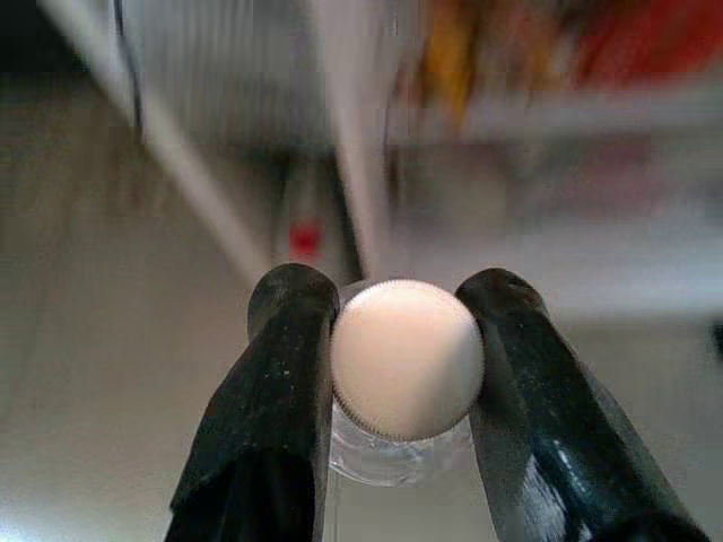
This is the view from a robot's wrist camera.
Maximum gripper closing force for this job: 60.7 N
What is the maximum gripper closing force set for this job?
60.7 N
Tell me the distance between the surface at column 417, row 352 and the white cap at column 408, row 359. Use a full sentence.
From the surface at column 417, row 352 to the white cap at column 408, row 359 it is 0.002 metres.
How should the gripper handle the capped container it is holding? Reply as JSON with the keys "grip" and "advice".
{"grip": "gentle but firm", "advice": "Keep it upright and avoid squeezing hard enough to crush it or loosen the cap."}
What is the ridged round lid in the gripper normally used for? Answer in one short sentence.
It is normally used to close a container and keep its contents from spilling.
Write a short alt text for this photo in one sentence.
Two black gripper fingers hold a clear container with a white cap above a blurred background.
